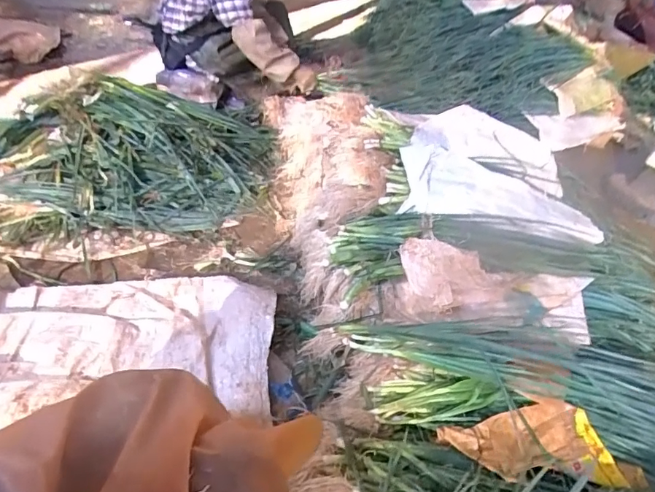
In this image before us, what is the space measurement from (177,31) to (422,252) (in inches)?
51.17

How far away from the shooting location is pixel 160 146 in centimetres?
141.3

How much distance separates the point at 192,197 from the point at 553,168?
1.147 metres

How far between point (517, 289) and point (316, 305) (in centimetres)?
47.3

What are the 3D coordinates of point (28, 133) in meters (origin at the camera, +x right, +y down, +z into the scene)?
(-0.855, -0.320, 1.314)

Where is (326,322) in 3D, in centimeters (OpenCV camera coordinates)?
(-0.3, 17.8, 107.5)

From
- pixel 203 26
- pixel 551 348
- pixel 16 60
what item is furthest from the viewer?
pixel 16 60

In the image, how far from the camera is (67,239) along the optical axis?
4.112ft

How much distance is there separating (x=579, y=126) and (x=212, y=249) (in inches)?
81.39

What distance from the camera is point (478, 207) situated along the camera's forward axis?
1183mm

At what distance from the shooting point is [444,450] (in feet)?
2.678

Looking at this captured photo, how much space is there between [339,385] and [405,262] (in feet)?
0.996

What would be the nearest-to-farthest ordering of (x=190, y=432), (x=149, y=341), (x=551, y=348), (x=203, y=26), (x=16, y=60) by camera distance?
(x=190, y=432) < (x=551, y=348) < (x=149, y=341) < (x=203, y=26) < (x=16, y=60)

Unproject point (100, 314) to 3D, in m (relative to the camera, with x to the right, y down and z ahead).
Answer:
(-0.521, 0.158, 1.053)

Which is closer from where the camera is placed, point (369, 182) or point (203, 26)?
point (369, 182)

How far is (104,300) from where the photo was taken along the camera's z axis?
3.586ft

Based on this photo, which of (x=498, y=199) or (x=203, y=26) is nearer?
(x=498, y=199)

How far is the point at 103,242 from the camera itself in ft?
4.151

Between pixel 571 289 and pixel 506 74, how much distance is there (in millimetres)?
1740

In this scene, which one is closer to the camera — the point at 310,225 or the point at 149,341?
the point at 149,341

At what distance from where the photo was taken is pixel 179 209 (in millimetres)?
1374

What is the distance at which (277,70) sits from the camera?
1.863 m

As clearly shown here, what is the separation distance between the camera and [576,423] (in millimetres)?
842
